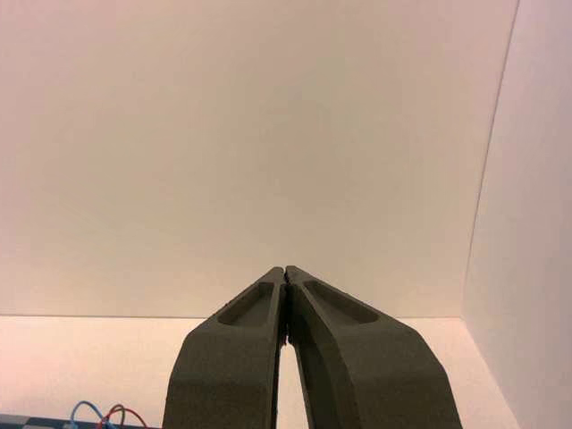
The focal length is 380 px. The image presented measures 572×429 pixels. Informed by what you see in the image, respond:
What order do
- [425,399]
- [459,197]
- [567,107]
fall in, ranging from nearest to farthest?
1. [425,399]
2. [567,107]
3. [459,197]

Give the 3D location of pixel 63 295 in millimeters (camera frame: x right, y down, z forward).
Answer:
(-399, 145, 657)

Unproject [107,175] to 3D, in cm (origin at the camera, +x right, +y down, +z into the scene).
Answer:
(-27.7, -6.0, 57.3)

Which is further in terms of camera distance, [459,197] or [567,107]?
[459,197]

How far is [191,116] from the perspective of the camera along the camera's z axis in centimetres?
53.7

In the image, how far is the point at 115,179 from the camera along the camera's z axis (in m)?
0.575

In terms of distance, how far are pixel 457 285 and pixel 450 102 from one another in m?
0.296

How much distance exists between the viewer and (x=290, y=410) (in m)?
0.488

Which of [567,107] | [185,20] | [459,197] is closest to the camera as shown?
[567,107]

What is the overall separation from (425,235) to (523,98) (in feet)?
0.745

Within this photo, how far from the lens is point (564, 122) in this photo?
0.427 meters

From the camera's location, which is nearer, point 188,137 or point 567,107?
point 567,107

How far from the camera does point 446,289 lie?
640 millimetres

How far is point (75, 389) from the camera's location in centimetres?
51.9

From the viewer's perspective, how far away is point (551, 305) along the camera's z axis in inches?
17.72

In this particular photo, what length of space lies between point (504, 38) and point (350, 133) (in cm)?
22.6

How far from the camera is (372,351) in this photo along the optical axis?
0.256ft

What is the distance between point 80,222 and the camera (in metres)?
0.604

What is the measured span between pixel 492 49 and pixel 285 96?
0.276 m

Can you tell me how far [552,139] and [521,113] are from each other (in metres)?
0.066

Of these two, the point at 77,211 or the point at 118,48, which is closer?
the point at 118,48

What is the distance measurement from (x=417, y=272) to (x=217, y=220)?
33.3 cm

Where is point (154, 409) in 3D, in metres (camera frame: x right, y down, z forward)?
(-0.174, 0.258, 0.492)
